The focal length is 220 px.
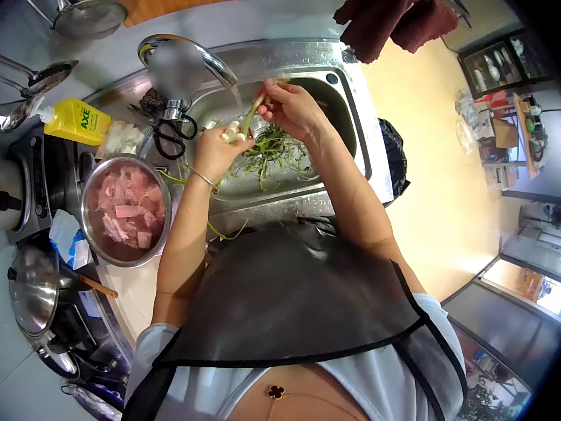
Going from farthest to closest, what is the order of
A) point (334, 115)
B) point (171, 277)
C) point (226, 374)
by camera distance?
1. point (334, 115)
2. point (171, 277)
3. point (226, 374)

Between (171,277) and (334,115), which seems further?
(334,115)

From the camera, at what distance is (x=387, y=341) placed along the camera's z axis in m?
0.153

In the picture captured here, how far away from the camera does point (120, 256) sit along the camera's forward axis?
41.2cm

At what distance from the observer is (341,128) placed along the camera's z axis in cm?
60.5

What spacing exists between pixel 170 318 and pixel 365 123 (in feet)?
2.097

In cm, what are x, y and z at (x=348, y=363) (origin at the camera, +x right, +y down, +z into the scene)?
(6.3, 12.9, 14.4)

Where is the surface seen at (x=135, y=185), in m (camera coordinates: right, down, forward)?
(-0.321, -0.058, 0.399)

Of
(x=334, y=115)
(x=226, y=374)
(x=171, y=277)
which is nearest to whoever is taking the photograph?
(x=226, y=374)

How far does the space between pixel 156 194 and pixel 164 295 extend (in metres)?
0.238

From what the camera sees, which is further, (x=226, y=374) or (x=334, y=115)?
(x=334, y=115)

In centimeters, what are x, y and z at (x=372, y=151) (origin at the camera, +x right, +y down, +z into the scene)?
(26.5, -16.5, 55.9)

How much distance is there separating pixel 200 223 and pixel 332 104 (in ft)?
1.786

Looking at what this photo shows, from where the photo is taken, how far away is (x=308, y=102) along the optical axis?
10.78 inches

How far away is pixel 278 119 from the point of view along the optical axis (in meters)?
0.321

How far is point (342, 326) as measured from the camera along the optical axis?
0.176m

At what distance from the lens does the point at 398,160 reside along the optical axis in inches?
37.90

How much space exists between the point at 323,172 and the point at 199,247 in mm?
215

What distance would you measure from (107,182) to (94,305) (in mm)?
420

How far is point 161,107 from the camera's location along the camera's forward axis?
0.433 metres

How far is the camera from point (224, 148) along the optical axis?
0.309m

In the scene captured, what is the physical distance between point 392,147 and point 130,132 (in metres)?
1.089
